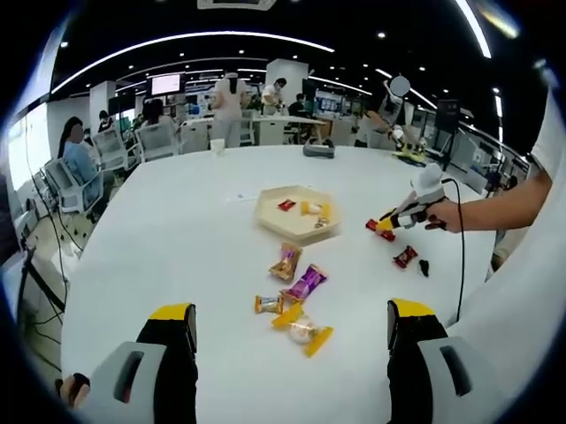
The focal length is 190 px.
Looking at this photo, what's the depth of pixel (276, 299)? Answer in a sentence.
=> From the viewpoint of this photo, pixel (276, 299) is 0.272 meters away.
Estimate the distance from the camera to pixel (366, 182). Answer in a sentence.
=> The scene depth at pixel (366, 182) is 0.790 meters.
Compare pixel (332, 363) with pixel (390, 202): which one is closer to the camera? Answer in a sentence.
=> Comparing pixel (332, 363) and pixel (390, 202), the smaller distance from the camera belongs to pixel (332, 363).
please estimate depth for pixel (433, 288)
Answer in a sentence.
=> The photo places pixel (433, 288) at a depth of 0.291 meters.
